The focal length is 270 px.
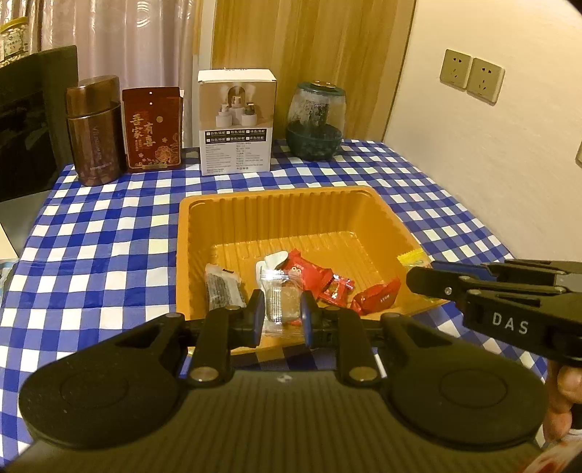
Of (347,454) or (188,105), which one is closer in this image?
(347,454)

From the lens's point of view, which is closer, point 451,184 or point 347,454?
point 347,454

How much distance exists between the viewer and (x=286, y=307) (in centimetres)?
14.6

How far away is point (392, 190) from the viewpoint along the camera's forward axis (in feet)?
1.759

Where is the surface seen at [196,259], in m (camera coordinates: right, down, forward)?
(-0.095, 0.032, 0.283)

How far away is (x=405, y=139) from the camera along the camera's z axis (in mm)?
682

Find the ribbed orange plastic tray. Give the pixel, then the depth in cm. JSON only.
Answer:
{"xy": [276, 204], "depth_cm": 35.8}

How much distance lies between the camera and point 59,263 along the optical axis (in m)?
0.276

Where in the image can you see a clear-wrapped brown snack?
[282,304]

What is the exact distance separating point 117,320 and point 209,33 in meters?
0.555

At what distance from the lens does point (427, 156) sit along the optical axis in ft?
2.034

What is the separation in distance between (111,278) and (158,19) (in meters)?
1.259

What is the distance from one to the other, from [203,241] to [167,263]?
55 millimetres

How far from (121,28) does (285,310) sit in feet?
4.847

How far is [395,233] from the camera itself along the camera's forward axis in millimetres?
329

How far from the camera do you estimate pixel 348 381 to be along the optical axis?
58 millimetres

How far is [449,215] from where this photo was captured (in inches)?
19.48

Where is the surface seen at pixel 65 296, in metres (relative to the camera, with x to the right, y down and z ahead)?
(-0.266, 0.081, 0.244)

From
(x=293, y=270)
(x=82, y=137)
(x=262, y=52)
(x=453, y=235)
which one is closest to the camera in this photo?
(x=293, y=270)
